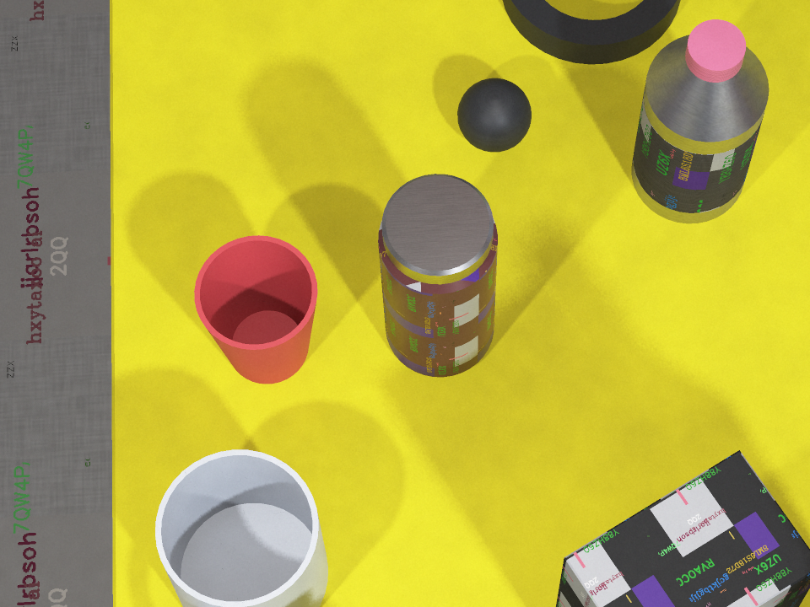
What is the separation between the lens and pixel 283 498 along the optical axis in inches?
46.54

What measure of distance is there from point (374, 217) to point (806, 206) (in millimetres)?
249

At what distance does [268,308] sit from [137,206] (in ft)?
0.339

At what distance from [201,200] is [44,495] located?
63.6 centimetres

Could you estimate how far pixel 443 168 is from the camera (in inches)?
50.55

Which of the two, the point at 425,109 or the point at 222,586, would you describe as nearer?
the point at 222,586

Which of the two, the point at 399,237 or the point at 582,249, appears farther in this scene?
the point at 582,249

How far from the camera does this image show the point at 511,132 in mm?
1257

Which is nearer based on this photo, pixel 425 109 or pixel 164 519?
pixel 164 519

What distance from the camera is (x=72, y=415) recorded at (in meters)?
1.873

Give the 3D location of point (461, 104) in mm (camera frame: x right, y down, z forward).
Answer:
(32, -114, 1265)

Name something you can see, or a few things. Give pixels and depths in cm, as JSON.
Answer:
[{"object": "cup", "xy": [258, 306], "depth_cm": 124.3}, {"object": "ball", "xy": [494, 115], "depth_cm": 125.1}]

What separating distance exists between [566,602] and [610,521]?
0.452 feet

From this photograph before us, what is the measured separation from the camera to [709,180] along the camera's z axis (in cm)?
121.4

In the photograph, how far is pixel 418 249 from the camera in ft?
3.618

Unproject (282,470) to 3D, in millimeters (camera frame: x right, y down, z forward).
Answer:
(-63, 85, 1128)

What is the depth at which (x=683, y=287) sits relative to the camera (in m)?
1.253

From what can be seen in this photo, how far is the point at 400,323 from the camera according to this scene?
3.855 feet
